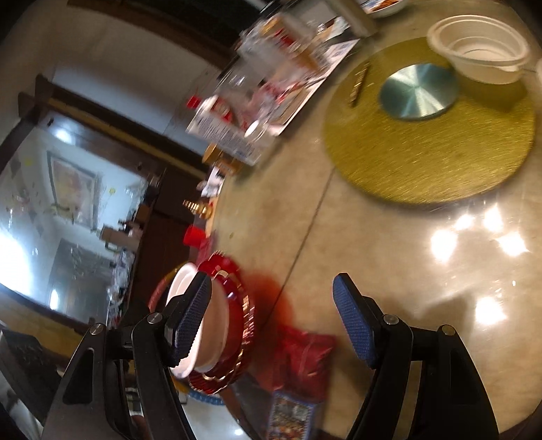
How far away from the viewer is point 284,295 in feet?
0.911

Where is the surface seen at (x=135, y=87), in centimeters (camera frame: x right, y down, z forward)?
(-110.6, -109.4, 125.9)

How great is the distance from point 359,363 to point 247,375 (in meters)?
0.175

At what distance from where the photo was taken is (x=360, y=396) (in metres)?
0.143

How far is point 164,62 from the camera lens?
1145 mm

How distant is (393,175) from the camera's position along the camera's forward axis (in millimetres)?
197

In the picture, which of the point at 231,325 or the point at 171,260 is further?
the point at 171,260

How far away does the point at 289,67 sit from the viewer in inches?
15.49

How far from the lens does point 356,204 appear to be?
247 millimetres

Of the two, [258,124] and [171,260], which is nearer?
[258,124]

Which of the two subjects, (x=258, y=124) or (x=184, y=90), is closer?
(x=258, y=124)

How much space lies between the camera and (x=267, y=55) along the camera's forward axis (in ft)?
1.216

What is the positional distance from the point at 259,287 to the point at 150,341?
0.882 ft

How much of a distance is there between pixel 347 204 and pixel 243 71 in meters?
0.355

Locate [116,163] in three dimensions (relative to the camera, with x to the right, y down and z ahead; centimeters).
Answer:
(-120.6, -44.9, 132.8)

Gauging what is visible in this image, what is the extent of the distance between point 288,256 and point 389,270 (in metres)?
0.147

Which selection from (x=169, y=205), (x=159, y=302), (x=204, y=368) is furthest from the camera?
(x=169, y=205)

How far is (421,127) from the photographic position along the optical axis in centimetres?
18.2

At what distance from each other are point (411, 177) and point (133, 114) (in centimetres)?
208.0

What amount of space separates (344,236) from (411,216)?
8.4 cm

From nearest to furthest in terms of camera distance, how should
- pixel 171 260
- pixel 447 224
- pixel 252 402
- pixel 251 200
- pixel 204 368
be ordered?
pixel 447 224 → pixel 204 368 → pixel 252 402 → pixel 251 200 → pixel 171 260

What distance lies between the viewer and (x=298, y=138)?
39.8cm

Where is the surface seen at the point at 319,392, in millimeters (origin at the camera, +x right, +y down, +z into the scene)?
(50, 177, 164)
